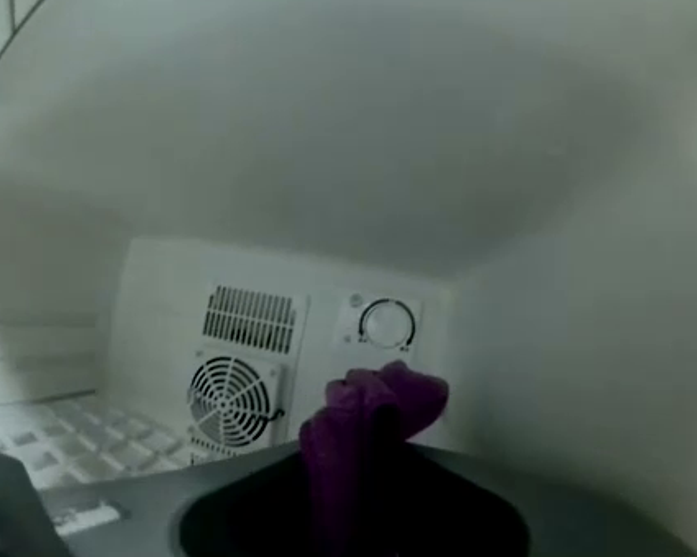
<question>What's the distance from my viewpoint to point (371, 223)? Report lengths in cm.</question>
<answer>Estimated at 14.5 cm.</answer>
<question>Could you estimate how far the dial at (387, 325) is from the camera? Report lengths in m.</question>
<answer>Close to 0.188 m.</answer>
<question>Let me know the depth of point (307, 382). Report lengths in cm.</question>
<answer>Point (307, 382) sits about 18.5 cm away.</answer>
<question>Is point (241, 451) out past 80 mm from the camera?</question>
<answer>yes</answer>
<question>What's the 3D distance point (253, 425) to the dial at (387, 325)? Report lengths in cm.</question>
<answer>Straight line: 13.9 cm.</answer>
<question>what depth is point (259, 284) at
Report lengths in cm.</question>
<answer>Depth: 20.8 cm.</answer>
